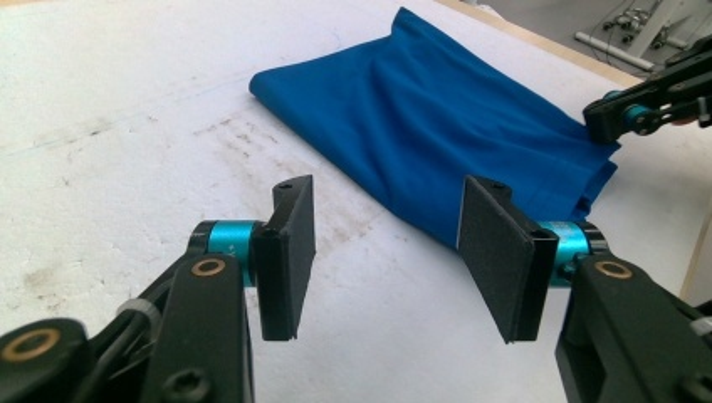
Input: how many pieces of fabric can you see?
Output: just one
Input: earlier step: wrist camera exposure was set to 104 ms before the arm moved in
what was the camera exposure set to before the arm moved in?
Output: it was set to 104 ms.
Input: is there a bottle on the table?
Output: no, there's no bottle on the table.
Input: Is the gap between the camera and the spot at pixel column 649, row 31 smaller than 400cm? Answer yes or no.
Output: Yes.
Input: Which is the more faraway one, the spot at pixel column 345, row 261 or the cloth at column 454, row 126?
Output: The cloth at column 454, row 126.
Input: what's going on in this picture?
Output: an open black gripper is over a scuffed white tabletop with a folded blue cloth on it, and part of another robot arm is at the right edge.
